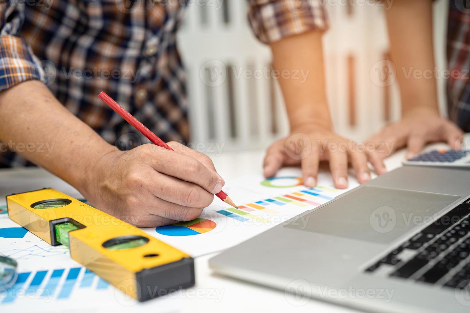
Prompt: real length of the red pencil at (148, 133)?
Response: I make the red pencil at (148, 133) about 7.4 inches.

Prompt: Tell me the width of the yellow spirit level at (104, 243) in the real world.
Response: It measures about 2.0 inches.

Prompt: Not the length, the width: how wide is the black end cap on level at (165, 279)?
Response: 0.9 inches or so.

